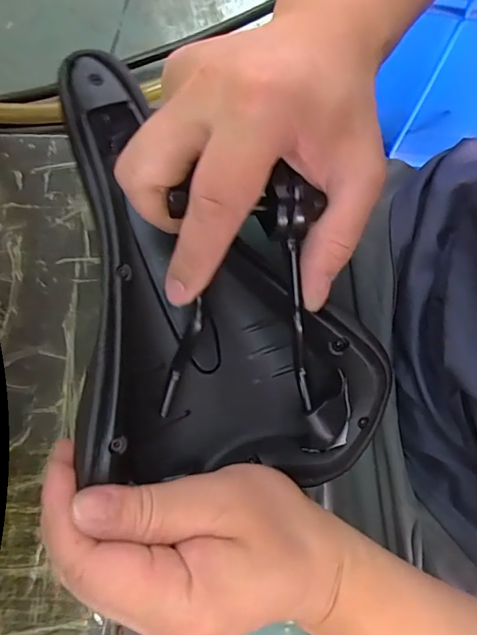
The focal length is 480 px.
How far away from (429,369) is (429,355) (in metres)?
0.01

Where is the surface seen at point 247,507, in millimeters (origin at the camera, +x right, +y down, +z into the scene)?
(4, 80, 202)

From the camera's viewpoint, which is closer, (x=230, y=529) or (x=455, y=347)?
(x=230, y=529)

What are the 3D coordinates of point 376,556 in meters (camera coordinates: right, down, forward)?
(0.065, 0.113, 0.225)

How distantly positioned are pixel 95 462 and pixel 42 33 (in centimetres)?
32.9

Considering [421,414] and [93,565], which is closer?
[93,565]

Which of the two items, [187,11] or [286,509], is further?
[187,11]

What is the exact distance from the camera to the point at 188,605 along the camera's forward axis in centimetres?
17.8

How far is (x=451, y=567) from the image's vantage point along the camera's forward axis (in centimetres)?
37.0

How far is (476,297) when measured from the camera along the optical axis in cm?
30.6

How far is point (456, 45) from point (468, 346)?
316 mm

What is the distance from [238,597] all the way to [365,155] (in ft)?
0.62

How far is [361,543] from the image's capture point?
0.23 meters

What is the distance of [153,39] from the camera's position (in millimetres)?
350

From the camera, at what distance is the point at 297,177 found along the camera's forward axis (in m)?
0.21

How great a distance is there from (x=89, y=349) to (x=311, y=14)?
0.680 ft

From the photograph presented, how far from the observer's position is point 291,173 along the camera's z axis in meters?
0.21

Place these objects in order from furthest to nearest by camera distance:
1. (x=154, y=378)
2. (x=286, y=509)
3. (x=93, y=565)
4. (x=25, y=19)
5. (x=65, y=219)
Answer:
(x=25, y=19)
(x=65, y=219)
(x=154, y=378)
(x=286, y=509)
(x=93, y=565)

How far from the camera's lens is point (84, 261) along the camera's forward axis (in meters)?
0.28

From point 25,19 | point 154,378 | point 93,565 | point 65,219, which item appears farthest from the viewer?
point 25,19

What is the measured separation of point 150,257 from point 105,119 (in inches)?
2.98

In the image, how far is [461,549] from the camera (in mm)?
374

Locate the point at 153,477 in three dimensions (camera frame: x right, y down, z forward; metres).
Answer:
(-0.042, 0.080, 0.238)
